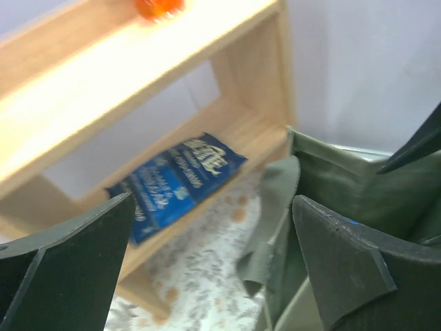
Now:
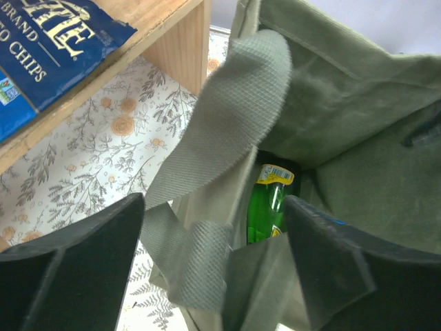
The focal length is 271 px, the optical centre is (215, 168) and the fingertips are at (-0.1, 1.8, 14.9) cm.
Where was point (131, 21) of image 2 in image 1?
[246, 153]
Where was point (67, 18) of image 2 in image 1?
[213, 155]
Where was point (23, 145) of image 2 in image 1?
[184, 222]
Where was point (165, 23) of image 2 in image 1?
[266, 153]
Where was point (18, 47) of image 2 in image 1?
[191, 171]
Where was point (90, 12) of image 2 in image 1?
[225, 150]
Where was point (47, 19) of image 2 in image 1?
[204, 157]
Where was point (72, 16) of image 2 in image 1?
[215, 154]
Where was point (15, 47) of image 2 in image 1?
[189, 171]
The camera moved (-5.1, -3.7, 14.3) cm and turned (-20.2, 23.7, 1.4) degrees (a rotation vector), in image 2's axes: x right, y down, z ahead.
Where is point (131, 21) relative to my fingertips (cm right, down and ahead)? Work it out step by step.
Same point in image 1: (246, 153)
Lens distortion: small, but the parallax is too slight for a reliable depth
Depth ~ 26.6 cm
Right of the camera ~ -8.3 cm
Down from the camera ~ -14.6 cm
Offset = (right, down, depth) - fingertips = (-8.3, -14.6, 26.6) - (-0.1, 1.8, 14.9) = (-8.2, -16.4, 11.7) cm
If I closed now, would that point be between the fingertips? no
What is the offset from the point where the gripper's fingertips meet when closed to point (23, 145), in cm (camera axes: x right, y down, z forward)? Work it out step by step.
Same point in image 1: (184, 222)
Lens distortion: small, but the parallax is too slight for a reliable depth
Depth ~ 22.2 cm
Right of the camera ~ -16.0 cm
Down from the camera ~ -1.8 cm
Offset = (right, down, depth) - fingertips = (-16.0, -1.8, 22.2) - (-0.1, 1.8, 14.9) = (-15.9, -3.6, 7.3) cm
If I closed now, would that point be between the fingertips? no
